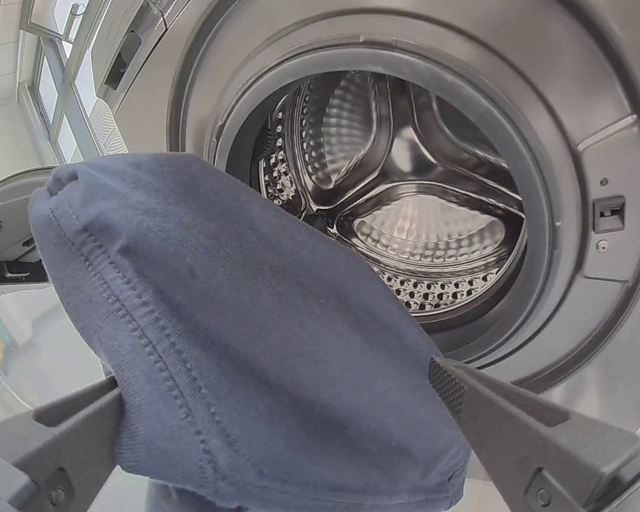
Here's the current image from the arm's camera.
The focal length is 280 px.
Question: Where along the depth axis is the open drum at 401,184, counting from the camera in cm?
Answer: 47.9

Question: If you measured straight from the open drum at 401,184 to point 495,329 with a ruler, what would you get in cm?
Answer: 32.9

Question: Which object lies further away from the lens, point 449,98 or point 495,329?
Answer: point 495,329

